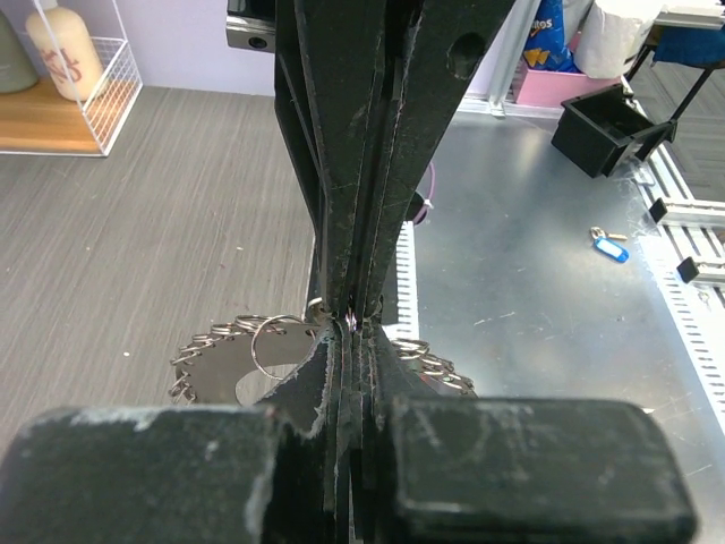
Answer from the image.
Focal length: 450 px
Q1. What is the depth value of the point at 438,375?
1. 0.101 meters
2. 0.158 meters
A1. 2

Q2. Find the real distance, not the image one, between the point at 639,42 and the point at 169,247.
1. 0.570 meters
2. 1.151 meters
3. 0.810 meters
A2. 3

Q3. I need to know which of the point at 639,42 and the point at 169,247 is farther from the camera.
1. the point at 169,247
2. the point at 639,42
A3. 2

Q4. For my depth test, please say which of the point at 267,289 and the point at 372,134 is the farther object.
1. the point at 372,134
2. the point at 267,289
A4. 2

